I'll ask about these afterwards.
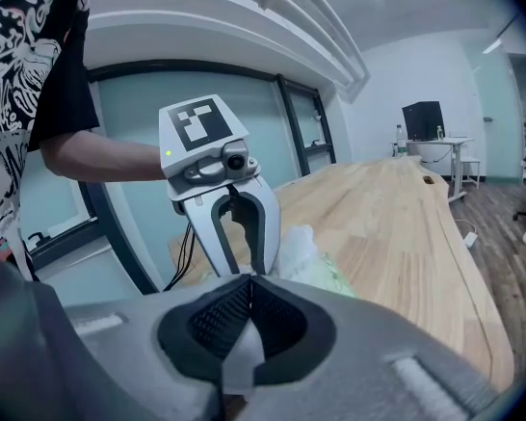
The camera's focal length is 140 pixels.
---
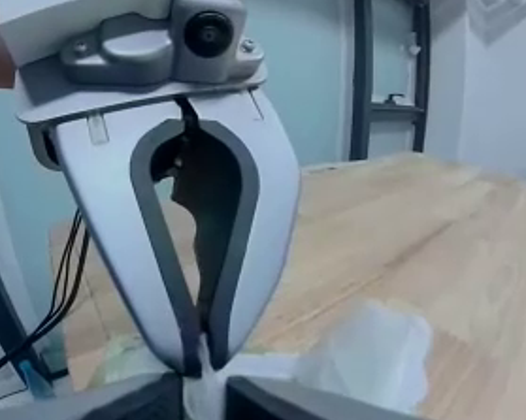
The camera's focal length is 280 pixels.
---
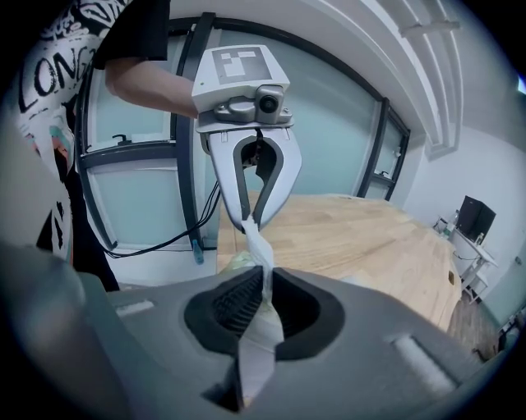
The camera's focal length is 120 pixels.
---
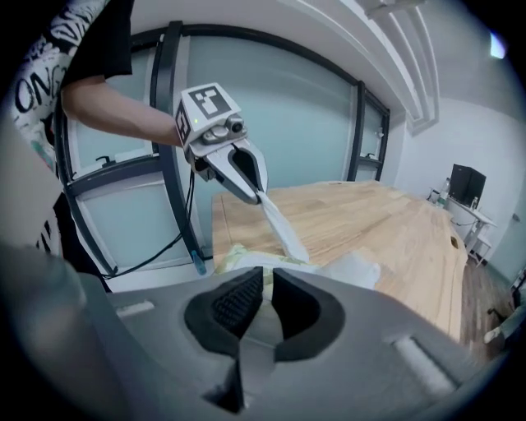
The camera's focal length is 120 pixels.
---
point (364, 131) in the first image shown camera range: 231 centimetres
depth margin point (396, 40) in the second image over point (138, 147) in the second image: 166 centimetres
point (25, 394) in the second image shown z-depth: 68 centimetres
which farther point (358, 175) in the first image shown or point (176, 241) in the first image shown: point (358, 175) in the first image shown
